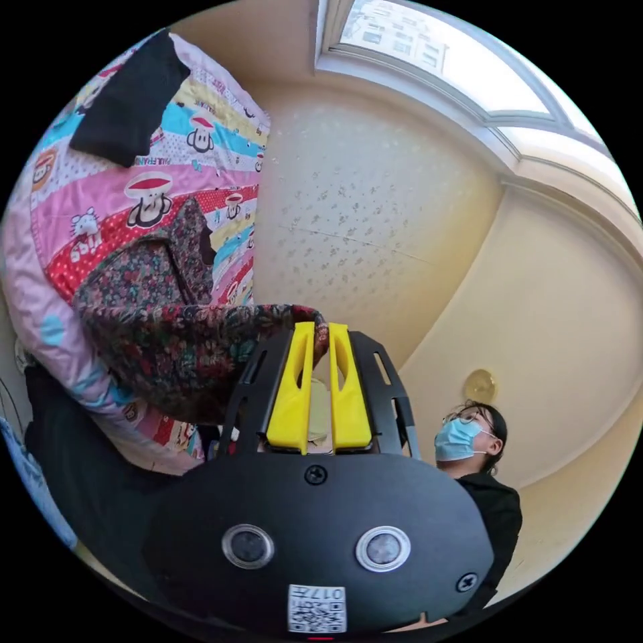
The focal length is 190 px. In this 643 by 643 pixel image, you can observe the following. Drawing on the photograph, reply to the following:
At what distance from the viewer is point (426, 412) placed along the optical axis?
2.067 metres

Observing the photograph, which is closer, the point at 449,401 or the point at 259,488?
the point at 259,488

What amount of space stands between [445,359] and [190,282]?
7.957 ft

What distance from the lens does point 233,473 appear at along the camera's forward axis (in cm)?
4.4

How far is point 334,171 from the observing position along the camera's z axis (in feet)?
3.553

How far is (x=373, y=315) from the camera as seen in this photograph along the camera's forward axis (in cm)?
201.5

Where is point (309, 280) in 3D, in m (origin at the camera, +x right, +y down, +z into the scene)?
(-0.133, -0.434, 1.701)

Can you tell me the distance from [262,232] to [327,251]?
0.568 meters

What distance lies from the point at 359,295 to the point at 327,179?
1.095 m

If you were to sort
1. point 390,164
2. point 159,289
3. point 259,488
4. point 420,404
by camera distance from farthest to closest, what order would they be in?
point 420,404 > point 390,164 > point 159,289 > point 259,488

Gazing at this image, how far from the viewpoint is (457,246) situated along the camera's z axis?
148.3 centimetres

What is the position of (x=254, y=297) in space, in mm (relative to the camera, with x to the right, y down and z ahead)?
(-690, -297, 1794)

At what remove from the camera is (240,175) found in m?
0.782

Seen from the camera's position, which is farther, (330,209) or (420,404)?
(420,404)

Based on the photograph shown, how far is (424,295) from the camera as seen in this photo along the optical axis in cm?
185.5

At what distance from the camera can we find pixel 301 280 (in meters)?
1.702

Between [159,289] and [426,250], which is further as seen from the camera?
[426,250]

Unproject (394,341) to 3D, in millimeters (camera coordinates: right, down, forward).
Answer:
(913, 174, 2317)

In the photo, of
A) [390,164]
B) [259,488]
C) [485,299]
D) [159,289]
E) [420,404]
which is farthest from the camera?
[420,404]

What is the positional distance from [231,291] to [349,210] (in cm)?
106.7

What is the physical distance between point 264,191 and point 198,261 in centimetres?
89.5

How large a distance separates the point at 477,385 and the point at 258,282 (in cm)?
240.3

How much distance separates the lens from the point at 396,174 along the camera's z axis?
1091 mm
